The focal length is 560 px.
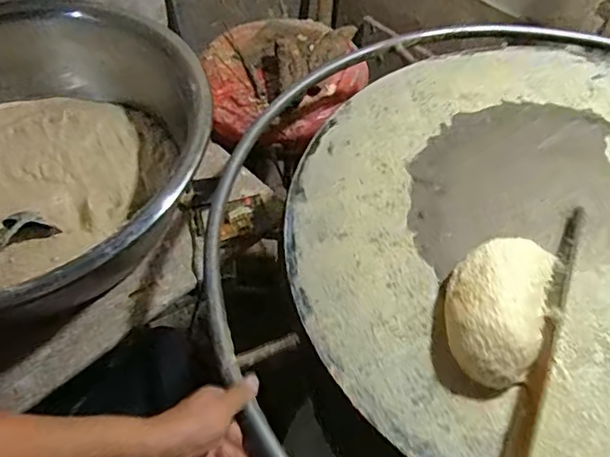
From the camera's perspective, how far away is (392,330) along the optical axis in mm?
554

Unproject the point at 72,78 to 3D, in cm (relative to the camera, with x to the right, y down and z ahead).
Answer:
(-42.4, -27.4, 101.3)

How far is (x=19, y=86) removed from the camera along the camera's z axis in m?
1.016

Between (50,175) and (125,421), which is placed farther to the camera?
(50,175)

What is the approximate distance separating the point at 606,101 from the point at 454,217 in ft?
0.982

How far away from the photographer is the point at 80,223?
0.879 meters

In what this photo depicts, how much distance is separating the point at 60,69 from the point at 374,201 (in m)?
0.676

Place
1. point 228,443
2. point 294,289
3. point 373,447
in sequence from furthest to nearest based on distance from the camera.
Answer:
point 373,447 → point 294,289 → point 228,443

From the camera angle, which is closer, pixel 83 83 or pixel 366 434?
pixel 366 434

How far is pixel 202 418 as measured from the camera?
0.475 metres

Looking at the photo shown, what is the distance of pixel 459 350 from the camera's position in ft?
1.656

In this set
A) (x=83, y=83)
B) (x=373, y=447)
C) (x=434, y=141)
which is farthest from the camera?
(x=83, y=83)

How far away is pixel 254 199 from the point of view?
92.0 centimetres

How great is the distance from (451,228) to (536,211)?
0.325ft

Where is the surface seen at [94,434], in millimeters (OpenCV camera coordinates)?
(-164, 162, 435)

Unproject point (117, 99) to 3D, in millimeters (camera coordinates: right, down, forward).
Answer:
(-346, -238, 1028)

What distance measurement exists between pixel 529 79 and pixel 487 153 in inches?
6.66

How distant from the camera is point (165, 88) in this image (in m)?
0.980

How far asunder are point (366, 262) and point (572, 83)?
1.351 feet

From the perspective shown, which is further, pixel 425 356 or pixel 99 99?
pixel 99 99

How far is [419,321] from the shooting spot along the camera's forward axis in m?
0.558

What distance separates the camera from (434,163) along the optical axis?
2.225 ft

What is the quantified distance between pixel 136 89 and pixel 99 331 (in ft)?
1.479
